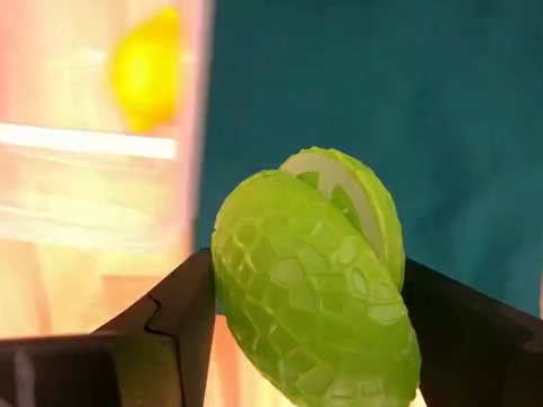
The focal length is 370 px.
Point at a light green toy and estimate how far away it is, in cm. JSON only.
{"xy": [309, 247], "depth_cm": 7.9}
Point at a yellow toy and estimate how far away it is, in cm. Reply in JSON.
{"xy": [146, 57], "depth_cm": 17.5}
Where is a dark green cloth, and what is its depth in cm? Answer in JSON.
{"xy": [442, 86], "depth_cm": 20.2}
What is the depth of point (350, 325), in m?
0.074
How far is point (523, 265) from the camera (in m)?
0.227
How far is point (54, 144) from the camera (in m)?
0.230
